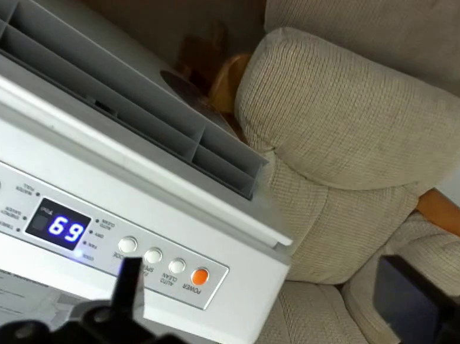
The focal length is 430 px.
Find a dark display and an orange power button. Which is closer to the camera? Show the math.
Dark display: pixel (57, 226), depth ≈ 32.6 cm
Orange power button: pixel (199, 276), depth ≈ 38.7 cm
Depths: 32.6 < 38.7
Answer: dark display
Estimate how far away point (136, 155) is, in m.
0.324
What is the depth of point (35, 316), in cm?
40.0
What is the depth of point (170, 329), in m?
0.429
